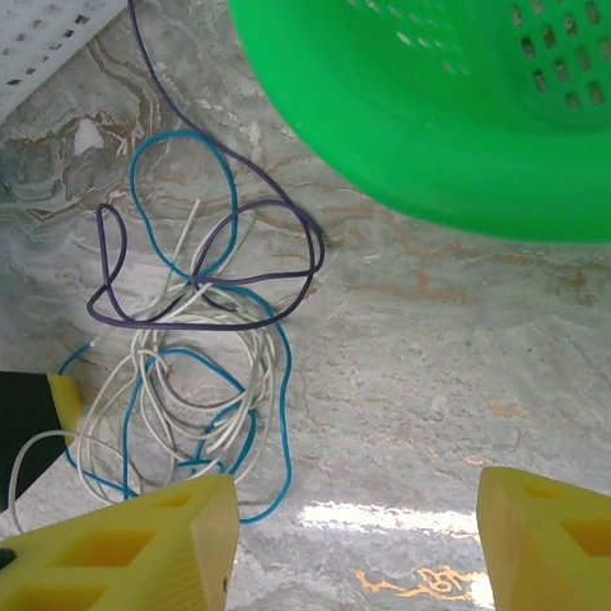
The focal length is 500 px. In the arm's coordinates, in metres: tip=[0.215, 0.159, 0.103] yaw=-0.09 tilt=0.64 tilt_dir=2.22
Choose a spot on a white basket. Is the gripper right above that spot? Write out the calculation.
White basket: at (3, 45)
Spot straight below the gripper: (470, 408)
Gap right in the image: about -0.185 m
Gap up in the image: about 0.154 m
Image right, in the arm's axes = (cos(yaw), sin(yaw)) = (cos(-0.09), sin(-0.09)) = (0.996, -0.090)
Image up, in the arm's axes = (-sin(yaw), cos(yaw)) = (0.090, 0.996)
Move = gap right * image right + gap up * image up = -0.185 * (0.996, -0.090) + 0.154 * (0.090, 0.996) = (-0.170, 0.170) m
Target = tip + move = (0.215, 0.159) + (-0.170, 0.170) = (0.045, 0.329) m
Distance to move = sqrt((-0.170)^2 + 0.170^2) = 0.240 m
Lined up (within 0.02 m)? 0.240 >= 0.02, so no
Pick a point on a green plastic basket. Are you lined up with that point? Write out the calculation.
Green plastic basket: at (521, 120)
Spot straight below the gripper: (470, 408)
Gap right in the image: about 0.022 m
Gap up in the image: about 0.094 m
Image right, in the arm's axes = (cos(yaw), sin(yaw)) = (cos(-0.09), sin(-0.09)) = (0.996, -0.090)
Image up, in the arm's axes = (-sin(yaw), cos(yaw)) = (0.090, 0.996)
Move = gap right * image right + gap up * image up = 0.022 * (0.996, -0.090) + 0.094 * (0.090, 0.996) = (0.030, 0.092) m
Target = tip + move = (0.215, 0.159) + (0.030, 0.092) = (0.245, 0.251) m
Distance to move = sqrt(0.030^2 + 0.092^2) = 0.097 m
Lined up (within 0.02 m)? 0.097 >= 0.02, so no
